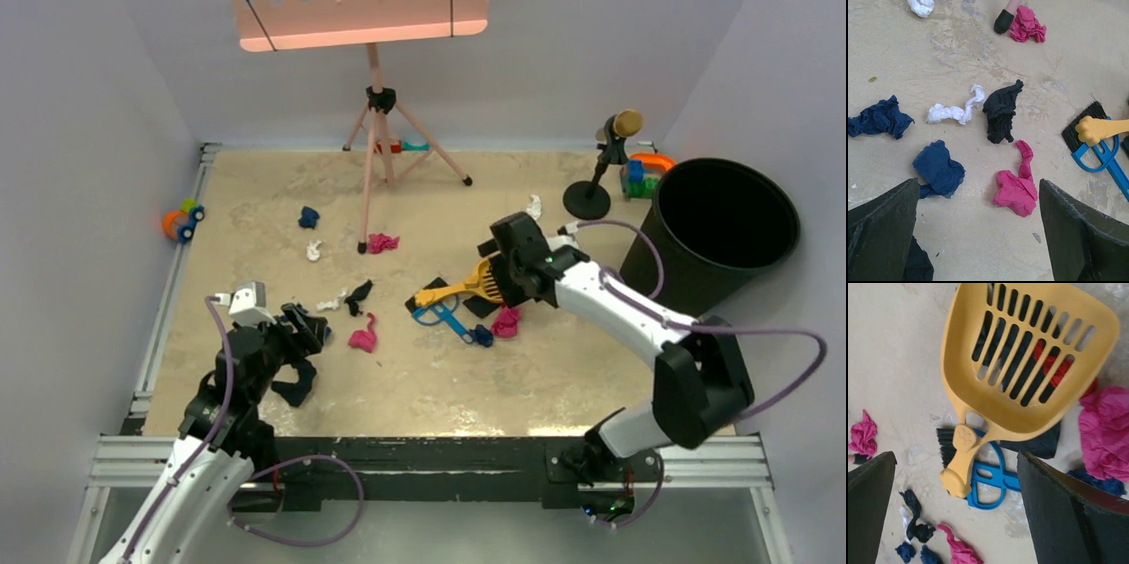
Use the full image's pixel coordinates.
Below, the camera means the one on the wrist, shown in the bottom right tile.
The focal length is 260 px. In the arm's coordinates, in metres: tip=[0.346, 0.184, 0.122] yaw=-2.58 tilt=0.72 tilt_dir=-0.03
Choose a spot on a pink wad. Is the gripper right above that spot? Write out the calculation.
Pink wad: at (1119, 433)
Spot straight below the gripper: (1006, 431)
Gap right in the image ≈ 0.072 m
Gap up in the image ≈ 0.015 m
Image right, in the arm's axes = (cos(yaw), sin(yaw)) = (cos(-2.58), sin(-2.58)) = (-0.846, -0.533)
Image up, in the arm's axes = (-sin(yaw), cos(yaw)) = (0.533, -0.846)
Move = gap right * image right + gap up * image up = 0.072 * (-0.846, -0.533) + 0.015 * (0.533, -0.846) = (-0.053, -0.051) m
Target = tip + move = (0.346, 0.184) + (-0.053, -0.051) = (0.293, 0.133) m
Length of the move = sqrt((-0.053)^2 + (-0.051)^2) = 0.074 m
Lined up (within 0.02 m)? 0.074 >= 0.02, so no
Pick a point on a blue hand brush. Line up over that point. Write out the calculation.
Blue hand brush: at (988, 479)
Spot straight below the gripper: (1006, 431)
Gap right in the image ≈ -0.035 m
Gap up in the image ≈ -0.086 m
Image right, in the arm's axes = (cos(yaw), sin(yaw)) = (cos(-2.58), sin(-2.58)) = (-0.846, -0.533)
Image up, in the arm's axes = (-sin(yaw), cos(yaw)) = (0.533, -0.846)
Move = gap right * image right + gap up * image up = -0.035 * (-0.846, -0.533) + (-0.086) * (0.533, -0.846) = (-0.016, 0.091) m
Target = tip + move = (0.346, 0.184) + (-0.016, 0.091) = (0.330, 0.275) m
Length of the move = sqrt((-0.016)^2 + 0.091^2) = 0.092 m
Lined up already (within 0.02 m)? 0.092 >= 0.02, so no
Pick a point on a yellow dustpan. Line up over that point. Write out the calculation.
Yellow dustpan: at (1022, 358)
Spot straight below the gripper: (1006, 431)
Gap right in the image ≈ 0.002 m
Gap up in the image ≈ 0.053 m
Image right, in the arm's axes = (cos(yaw), sin(yaw)) = (cos(-2.58), sin(-2.58)) = (-0.846, -0.533)
Image up, in the arm's axes = (-sin(yaw), cos(yaw)) = (0.533, -0.846)
Move = gap right * image right + gap up * image up = 0.002 * (-0.846, -0.533) + 0.053 * (0.533, -0.846) = (0.027, -0.046) m
Target = tip + move = (0.346, 0.184) + (0.027, -0.046) = (0.373, 0.138) m
Length of the move = sqrt(0.027^2 + (-0.046)^2) = 0.053 m
Lined up already (within 0.02 m)? 0.053 >= 0.02, so no
